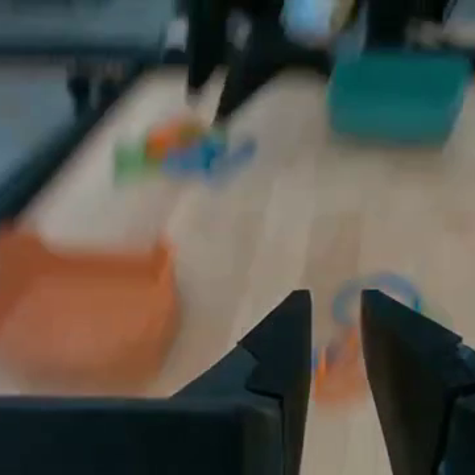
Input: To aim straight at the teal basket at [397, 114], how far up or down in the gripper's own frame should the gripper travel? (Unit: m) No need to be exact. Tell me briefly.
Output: Approximately 0.03 m up.
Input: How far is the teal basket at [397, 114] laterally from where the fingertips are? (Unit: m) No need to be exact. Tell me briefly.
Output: Looks like 0.09 m right.
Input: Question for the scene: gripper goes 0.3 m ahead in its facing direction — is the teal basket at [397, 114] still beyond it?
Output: yes
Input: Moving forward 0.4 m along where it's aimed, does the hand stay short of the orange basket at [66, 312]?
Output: no
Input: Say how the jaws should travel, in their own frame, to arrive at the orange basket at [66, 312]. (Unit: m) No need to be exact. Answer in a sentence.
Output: Move the gripper 0.20 m left, 0.12 m down and 0.21 m forward.
